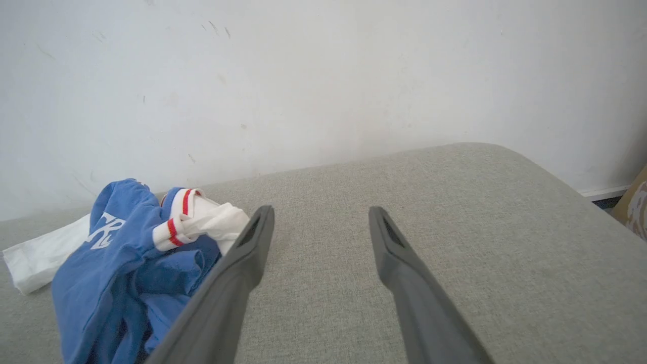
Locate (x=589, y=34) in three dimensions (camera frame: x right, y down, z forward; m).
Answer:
(0.474, -0.257, 0.404)

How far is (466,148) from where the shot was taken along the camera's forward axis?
1.285 feet

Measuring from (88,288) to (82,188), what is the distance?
0.521 meters

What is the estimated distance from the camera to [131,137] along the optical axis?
0.470m

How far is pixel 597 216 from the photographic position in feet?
0.800

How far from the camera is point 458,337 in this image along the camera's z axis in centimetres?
5.6

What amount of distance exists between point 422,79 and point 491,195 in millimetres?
250

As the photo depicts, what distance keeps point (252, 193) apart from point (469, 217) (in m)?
0.268

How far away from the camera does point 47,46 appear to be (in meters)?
0.369

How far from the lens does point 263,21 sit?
373 mm

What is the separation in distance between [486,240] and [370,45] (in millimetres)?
331

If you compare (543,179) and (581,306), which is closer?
(581,306)

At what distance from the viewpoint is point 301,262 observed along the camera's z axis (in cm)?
23.3

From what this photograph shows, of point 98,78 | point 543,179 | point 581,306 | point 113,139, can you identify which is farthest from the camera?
point 113,139

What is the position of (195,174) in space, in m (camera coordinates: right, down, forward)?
(-0.264, -0.014, 0.525)

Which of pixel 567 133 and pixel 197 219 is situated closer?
pixel 197 219

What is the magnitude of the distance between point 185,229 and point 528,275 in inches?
10.99

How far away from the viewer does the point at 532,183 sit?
29.8cm

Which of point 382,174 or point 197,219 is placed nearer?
point 197,219

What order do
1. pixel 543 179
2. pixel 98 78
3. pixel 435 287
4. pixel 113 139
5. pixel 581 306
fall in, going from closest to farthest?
1. pixel 435 287
2. pixel 581 306
3. pixel 543 179
4. pixel 98 78
5. pixel 113 139

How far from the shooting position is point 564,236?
225 mm

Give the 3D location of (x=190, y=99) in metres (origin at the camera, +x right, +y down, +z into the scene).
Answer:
(-0.229, -0.142, 0.436)

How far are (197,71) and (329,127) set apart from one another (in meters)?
0.245
